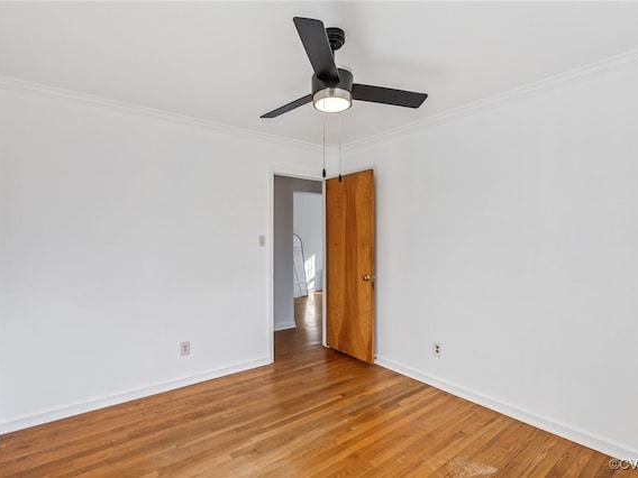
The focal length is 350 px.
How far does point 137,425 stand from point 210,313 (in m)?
1.05

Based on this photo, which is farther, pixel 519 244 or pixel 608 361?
pixel 519 244

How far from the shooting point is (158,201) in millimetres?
2977

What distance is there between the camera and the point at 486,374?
8.99 ft

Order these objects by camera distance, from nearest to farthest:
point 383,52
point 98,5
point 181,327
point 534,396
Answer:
point 98,5, point 383,52, point 534,396, point 181,327

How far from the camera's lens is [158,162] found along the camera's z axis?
9.76 feet

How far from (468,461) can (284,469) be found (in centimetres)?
109

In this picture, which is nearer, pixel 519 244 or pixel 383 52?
pixel 383 52

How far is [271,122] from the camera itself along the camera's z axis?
10.6 ft

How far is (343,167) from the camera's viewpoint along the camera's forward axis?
4.08m

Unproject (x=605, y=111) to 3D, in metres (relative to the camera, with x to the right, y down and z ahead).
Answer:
(1.77, -0.79, 2.14)

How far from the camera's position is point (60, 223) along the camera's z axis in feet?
8.36

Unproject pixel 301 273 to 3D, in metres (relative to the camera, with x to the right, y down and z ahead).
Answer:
(-0.39, 0.76, 7.75)

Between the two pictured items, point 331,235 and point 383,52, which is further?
point 331,235

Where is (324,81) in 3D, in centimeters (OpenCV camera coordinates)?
(3, -81, 178)

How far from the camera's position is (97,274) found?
2695 millimetres

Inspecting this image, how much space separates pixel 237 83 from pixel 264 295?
6.78ft

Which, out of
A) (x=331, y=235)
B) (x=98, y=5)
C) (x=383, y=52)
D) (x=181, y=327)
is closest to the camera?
(x=98, y=5)

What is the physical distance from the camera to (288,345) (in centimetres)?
430

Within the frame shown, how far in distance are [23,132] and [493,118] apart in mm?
3432

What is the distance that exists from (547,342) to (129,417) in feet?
10.0

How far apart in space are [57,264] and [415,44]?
2.81m

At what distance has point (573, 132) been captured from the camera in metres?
2.27
